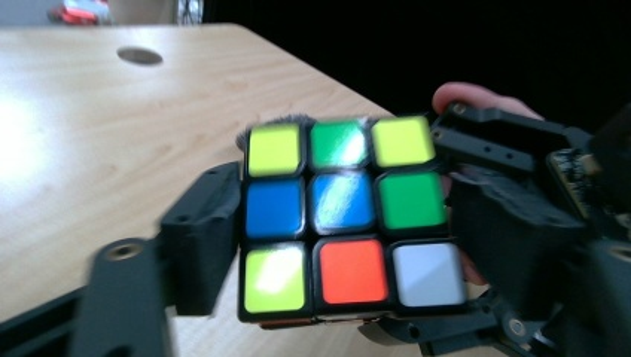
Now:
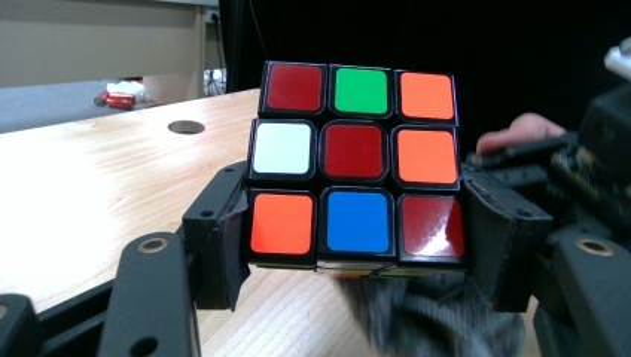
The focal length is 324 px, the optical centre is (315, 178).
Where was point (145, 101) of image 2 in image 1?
[108, 24]
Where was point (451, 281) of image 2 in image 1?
hidden
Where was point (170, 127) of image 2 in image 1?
[120, 53]
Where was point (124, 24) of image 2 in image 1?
out of view
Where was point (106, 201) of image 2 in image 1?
[23, 131]
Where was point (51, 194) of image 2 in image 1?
out of view
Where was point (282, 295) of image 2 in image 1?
hidden
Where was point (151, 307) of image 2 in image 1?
on the gripper
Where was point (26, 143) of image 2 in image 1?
out of view
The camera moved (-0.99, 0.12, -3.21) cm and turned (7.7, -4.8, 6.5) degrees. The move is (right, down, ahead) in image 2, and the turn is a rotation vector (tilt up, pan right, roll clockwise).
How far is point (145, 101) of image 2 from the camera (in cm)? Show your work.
Same point in image 1: (108, 24)
Lens distortion: small
Corrected for the turn = (108, 24) rotated by (-7.7, 4.8, -6.5) degrees = (141, 100)
Disparity in x = 141 - 145 = -4 px, too small to triangulate
Estimated depth ≈ 205.5 cm
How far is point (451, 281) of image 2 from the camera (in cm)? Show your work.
Same point in image 1: hidden, so can't triangulate
Estimated depth ≈ 13.6 cm
